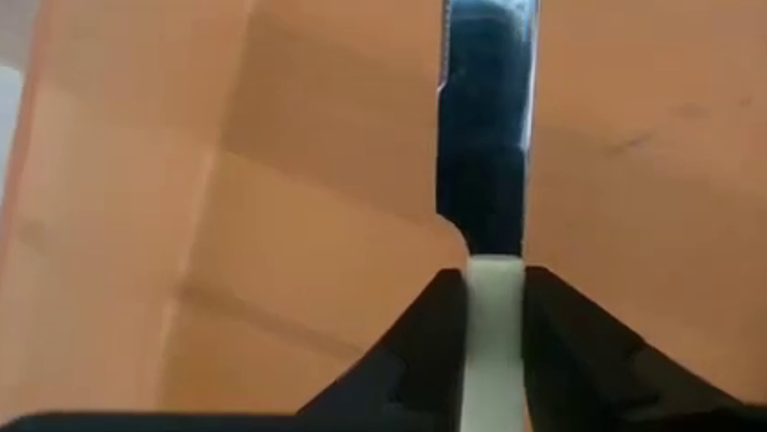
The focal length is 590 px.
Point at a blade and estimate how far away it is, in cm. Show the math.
Pixel: (492, 141)
Opposite edges: (443, 58), (533, 63)
Size in pixels = √((533 − 443)² + (63 − 58)²) = 90 px
True size ≈ 1.6 cm
Distance from the camera = focal length × true size / size in pixels = 590 × 1.6 / 90 = 10.5 cm
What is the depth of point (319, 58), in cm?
14.4
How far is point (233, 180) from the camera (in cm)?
15.0
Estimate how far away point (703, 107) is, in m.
0.150
